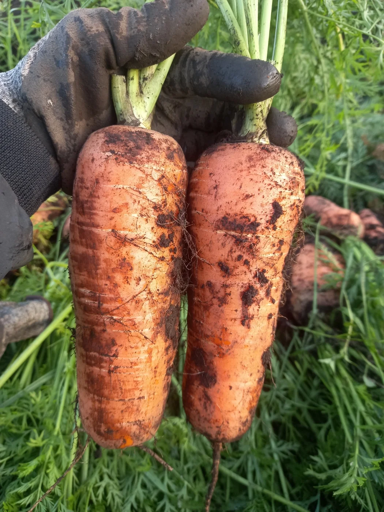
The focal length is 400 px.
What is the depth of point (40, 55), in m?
0.186
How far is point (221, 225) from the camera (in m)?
0.202
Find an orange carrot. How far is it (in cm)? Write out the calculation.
Location: (236, 280)
Opposite edges: (208, 505), (252, 142)
Apparent size = √((252 − 208)² + (505 − 142)²) = 366 px
Real size ≈ 19.0 cm
Depth = focal length × real size ÷ apparent size = 400 × 19.0 ÷ 366 = 20.8 cm
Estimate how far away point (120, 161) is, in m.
0.188
